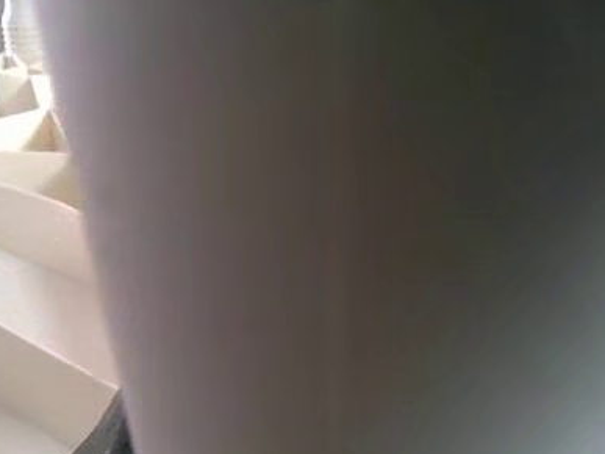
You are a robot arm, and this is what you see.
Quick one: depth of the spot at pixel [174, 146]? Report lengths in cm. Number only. 5.0
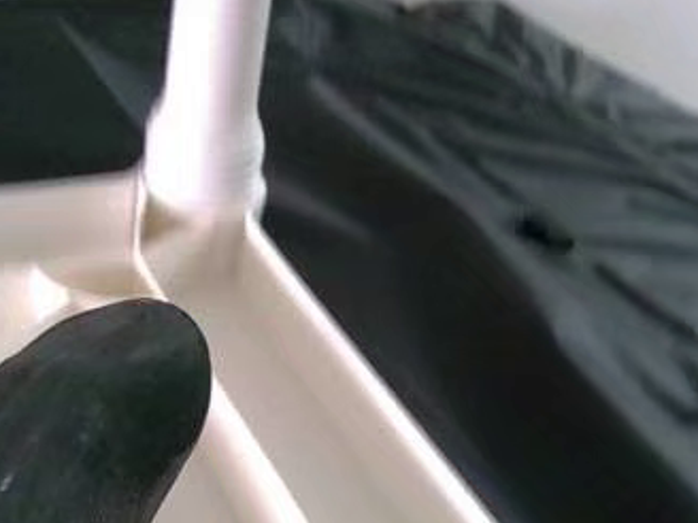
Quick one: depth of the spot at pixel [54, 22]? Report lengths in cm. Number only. 57.7
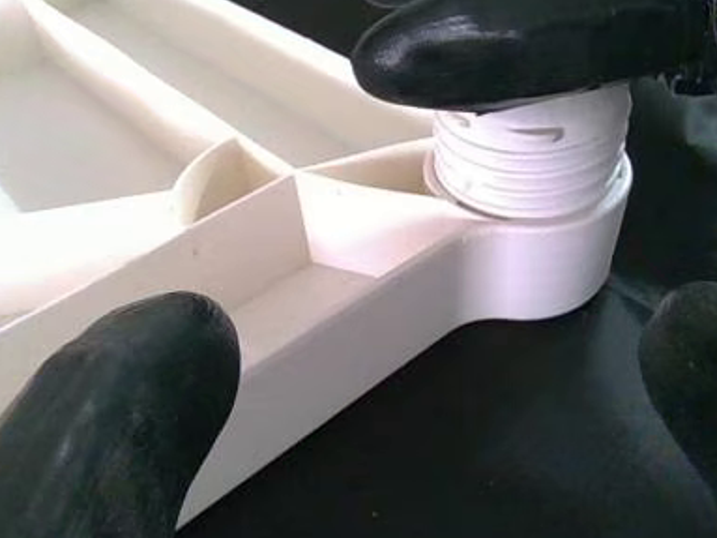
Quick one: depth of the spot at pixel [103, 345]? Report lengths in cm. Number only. 7.8
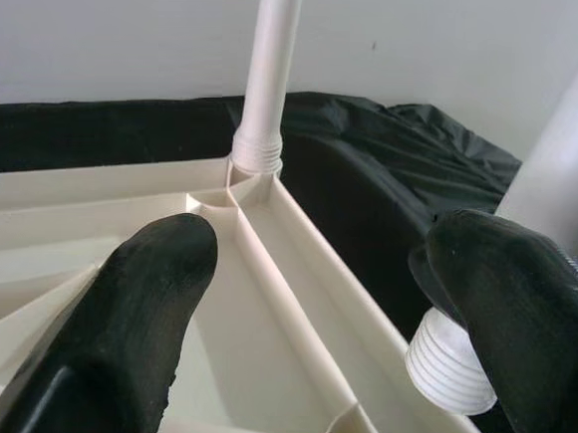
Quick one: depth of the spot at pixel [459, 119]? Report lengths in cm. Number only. 82.0
